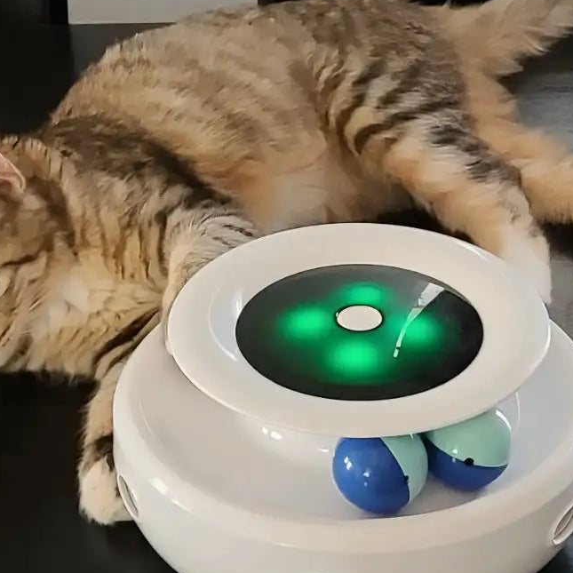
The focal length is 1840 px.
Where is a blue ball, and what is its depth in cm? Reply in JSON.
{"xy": [380, 472], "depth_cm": 79.9}
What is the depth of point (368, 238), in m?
0.903
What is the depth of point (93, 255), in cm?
118.7
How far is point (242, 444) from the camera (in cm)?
85.6
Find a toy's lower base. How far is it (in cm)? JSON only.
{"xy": [309, 529], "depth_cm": 79.7}
